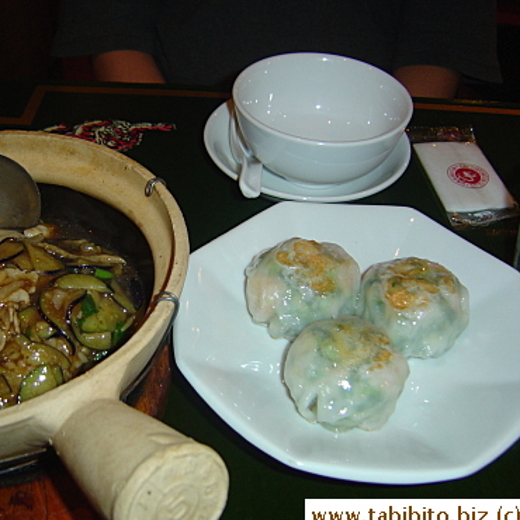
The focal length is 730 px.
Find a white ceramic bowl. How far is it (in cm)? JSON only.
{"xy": [319, 115], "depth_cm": 52.5}
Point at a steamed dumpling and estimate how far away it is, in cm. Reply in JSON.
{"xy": [345, 374], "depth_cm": 35.9}
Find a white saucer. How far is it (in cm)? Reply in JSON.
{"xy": [295, 190], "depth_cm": 48.5}
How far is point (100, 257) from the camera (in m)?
0.401
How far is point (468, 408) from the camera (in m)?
0.358
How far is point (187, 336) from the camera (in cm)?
37.3
